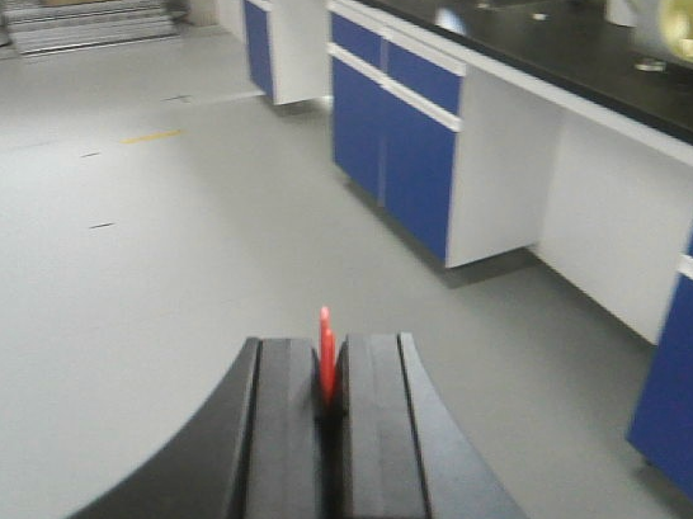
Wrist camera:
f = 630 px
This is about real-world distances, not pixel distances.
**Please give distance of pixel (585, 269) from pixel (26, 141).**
2.32 metres

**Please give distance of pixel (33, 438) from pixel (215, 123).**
1.78 metres

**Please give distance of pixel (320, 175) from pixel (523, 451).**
1.36 metres

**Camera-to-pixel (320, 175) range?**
2.43 metres

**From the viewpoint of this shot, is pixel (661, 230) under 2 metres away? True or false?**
True

